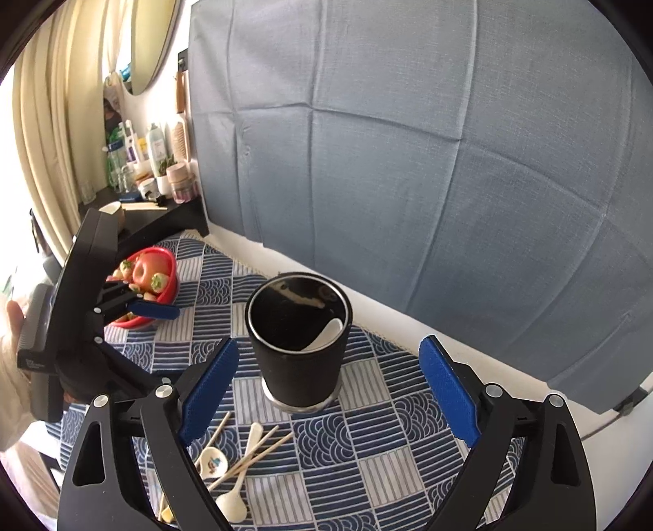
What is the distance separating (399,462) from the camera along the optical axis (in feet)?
0.83

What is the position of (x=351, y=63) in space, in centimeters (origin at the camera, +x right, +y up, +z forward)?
(3.3, 26.7, 24.0)

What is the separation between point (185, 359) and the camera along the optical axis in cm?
34.4

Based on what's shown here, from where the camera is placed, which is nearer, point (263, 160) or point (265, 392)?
point (265, 392)

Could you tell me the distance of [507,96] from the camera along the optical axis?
0.17m

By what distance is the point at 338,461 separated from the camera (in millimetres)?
256

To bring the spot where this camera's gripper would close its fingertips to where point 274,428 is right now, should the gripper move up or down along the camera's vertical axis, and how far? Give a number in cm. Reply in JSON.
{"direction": "down", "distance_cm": 17.2}

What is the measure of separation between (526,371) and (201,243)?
0.76 metres

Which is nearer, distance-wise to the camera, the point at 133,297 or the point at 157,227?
the point at 133,297

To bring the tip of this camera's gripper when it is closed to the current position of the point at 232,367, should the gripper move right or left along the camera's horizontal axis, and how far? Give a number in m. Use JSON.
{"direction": "left", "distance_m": 0.044}

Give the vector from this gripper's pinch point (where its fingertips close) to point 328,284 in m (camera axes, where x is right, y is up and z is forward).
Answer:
(0.002, 0.022, 0.144)

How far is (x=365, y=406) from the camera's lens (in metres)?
0.32

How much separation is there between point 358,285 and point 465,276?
7.86 inches

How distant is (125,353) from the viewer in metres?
0.33

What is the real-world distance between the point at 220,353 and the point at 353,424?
0.28 meters

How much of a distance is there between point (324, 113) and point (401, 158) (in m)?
0.13

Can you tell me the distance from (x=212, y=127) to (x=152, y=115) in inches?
14.30

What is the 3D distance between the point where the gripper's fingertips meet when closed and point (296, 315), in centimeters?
17.3

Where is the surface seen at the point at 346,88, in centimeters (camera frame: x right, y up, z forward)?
(2.7, 23.9, 26.5)

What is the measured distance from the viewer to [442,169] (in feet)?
0.86

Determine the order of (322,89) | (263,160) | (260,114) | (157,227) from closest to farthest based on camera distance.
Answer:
(322,89) < (260,114) < (263,160) < (157,227)

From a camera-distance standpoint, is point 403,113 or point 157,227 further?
point 157,227

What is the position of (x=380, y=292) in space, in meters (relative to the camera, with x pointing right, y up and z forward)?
(0.097, -0.037, 0.436)

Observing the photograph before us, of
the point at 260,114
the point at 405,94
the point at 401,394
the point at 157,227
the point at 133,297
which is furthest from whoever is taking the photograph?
the point at 157,227

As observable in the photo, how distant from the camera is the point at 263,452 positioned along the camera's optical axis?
0.819 feet

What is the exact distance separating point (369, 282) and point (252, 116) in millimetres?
366

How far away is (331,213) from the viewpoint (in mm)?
398
